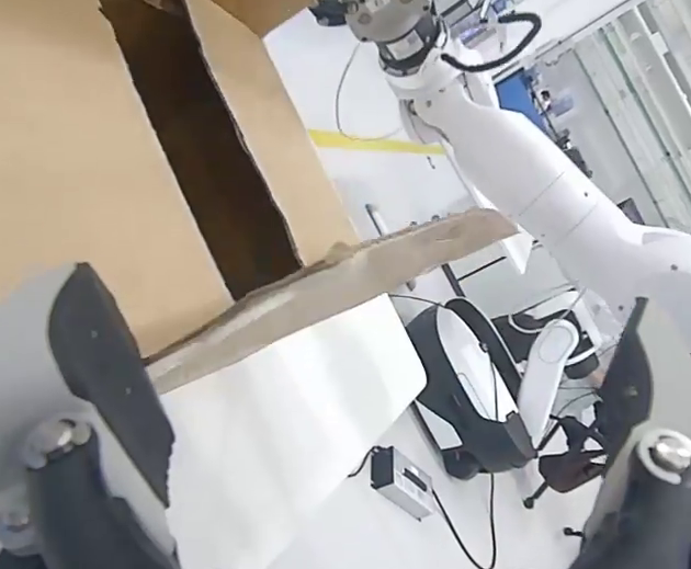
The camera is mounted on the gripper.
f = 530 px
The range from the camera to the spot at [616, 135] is 27.5 feet.
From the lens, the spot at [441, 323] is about 6.7 feet away.
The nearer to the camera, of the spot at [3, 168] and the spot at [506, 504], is the spot at [3, 168].
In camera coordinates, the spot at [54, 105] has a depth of 0.7 feet.
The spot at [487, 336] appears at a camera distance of 7.4 feet.
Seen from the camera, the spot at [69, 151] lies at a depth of 0.7 feet.
